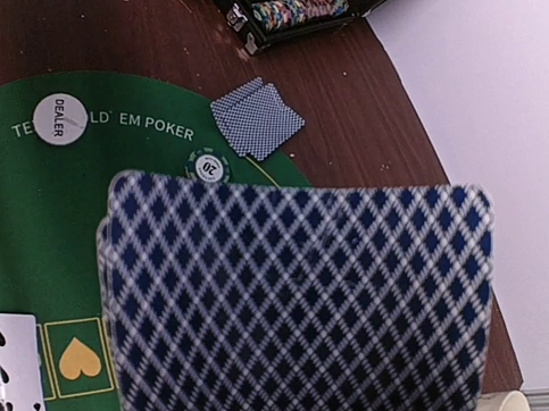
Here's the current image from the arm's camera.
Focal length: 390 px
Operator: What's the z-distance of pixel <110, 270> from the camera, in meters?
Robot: 0.045m
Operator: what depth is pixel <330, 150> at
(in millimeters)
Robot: 447mm
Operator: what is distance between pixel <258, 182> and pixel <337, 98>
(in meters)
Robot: 0.186m
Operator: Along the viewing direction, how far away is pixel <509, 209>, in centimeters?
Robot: 51.8cm
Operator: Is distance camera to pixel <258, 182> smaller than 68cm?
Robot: yes
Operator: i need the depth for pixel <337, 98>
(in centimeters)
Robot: 48.3cm
